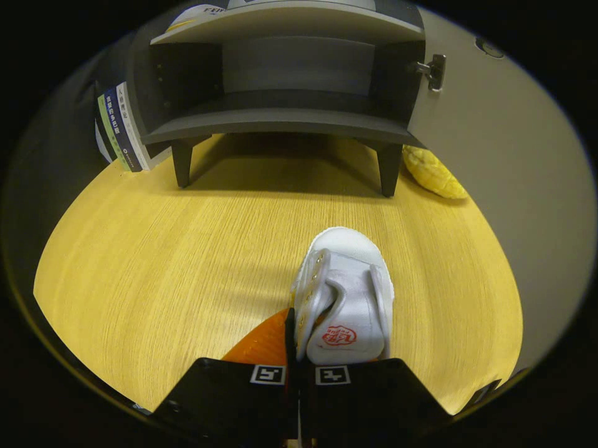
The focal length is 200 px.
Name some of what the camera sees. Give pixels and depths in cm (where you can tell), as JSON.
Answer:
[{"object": "wooden table", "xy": [161, 261], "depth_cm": 20.0}, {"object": "dark shoe cabinet", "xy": [285, 121], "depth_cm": 17.8}, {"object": "small white shoe", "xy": [348, 283]}]

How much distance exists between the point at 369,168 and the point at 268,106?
7.99 inches

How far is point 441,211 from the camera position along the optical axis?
0.27 m

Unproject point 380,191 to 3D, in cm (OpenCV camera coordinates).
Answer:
(12.2, -5.7, 28.6)

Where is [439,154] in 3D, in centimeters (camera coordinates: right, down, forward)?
(12.1, -7.1, 13.7)

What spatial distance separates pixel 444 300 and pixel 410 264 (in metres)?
0.07

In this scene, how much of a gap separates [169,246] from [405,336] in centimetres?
28.7

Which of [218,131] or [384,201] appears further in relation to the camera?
[384,201]

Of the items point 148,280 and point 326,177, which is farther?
point 326,177

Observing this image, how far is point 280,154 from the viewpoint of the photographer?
35.0 cm

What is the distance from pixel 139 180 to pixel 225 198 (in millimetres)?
242

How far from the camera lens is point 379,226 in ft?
0.79

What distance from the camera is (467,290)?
0.17 meters

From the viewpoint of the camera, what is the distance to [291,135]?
0.40 m

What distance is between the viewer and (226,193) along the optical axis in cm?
27.8

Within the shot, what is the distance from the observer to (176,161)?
0.856 feet

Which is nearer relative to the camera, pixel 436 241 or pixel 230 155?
pixel 436 241

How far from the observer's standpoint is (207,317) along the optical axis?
0.16m
